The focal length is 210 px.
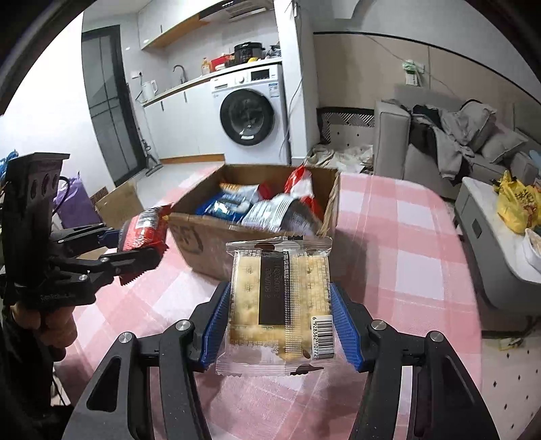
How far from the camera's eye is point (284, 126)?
5.488 feet

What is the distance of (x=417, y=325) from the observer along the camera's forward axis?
21.8cm

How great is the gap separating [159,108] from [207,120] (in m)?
0.853

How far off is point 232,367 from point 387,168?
5.205 feet

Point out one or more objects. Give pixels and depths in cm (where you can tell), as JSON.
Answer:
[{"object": "grey sofa", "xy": [392, 138], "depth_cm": 117.2}, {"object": "pink checked tablecloth", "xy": [405, 244], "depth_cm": 33.0}, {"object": "cardboard box", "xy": [202, 244], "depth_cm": 27.0}, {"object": "clear cracker packet", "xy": [280, 301]}, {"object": "washing machine", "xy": [250, 112], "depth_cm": 167.4}]

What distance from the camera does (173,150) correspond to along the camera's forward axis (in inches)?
93.04

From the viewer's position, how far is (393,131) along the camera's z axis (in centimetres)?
113.3

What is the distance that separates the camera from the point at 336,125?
77.41 inches

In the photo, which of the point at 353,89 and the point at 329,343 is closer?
the point at 329,343

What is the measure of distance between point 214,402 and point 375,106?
204.1cm

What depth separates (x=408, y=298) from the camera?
252mm

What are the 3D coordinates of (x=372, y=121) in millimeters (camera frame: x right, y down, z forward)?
(960, -1180, 1769)

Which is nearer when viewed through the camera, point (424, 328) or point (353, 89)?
point (424, 328)

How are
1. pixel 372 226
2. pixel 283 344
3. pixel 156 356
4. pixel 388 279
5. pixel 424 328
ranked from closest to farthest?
pixel 156 356 → pixel 283 344 → pixel 424 328 → pixel 388 279 → pixel 372 226

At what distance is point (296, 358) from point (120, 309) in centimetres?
35.7

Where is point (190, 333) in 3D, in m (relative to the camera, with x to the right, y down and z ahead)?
(-0.036, 0.040, 0.071)

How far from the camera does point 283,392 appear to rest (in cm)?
18.4

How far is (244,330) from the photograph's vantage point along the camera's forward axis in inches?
4.03
